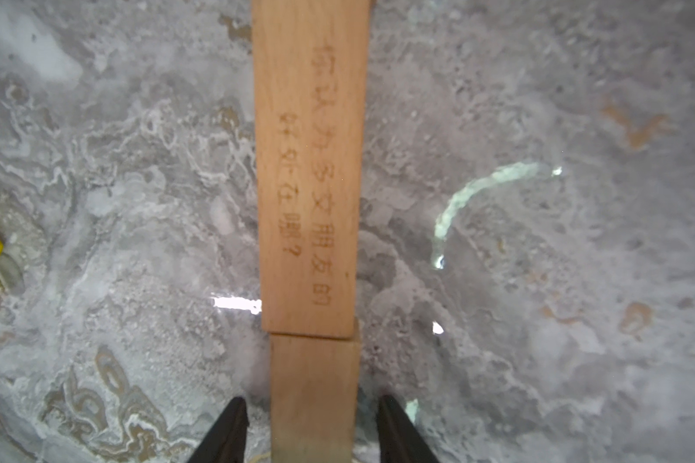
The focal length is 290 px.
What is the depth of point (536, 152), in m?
0.07
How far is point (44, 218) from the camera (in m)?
0.10
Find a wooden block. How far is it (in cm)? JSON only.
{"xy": [310, 26], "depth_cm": 6.0}
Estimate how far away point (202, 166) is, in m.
0.09
